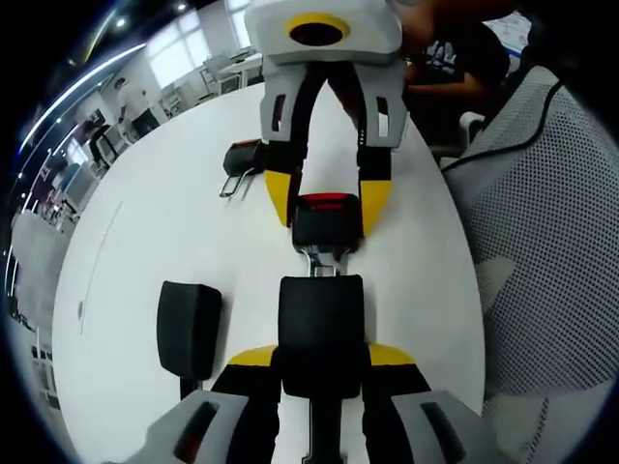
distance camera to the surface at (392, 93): 0.093 metres
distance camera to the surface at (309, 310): 0.102 metres
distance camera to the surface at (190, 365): 0.102 metres
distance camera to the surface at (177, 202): 0.206 metres
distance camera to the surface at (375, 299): 0.132 metres
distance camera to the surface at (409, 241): 0.148 metres
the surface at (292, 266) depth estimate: 0.151 metres
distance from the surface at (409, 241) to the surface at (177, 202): 0.256 metres
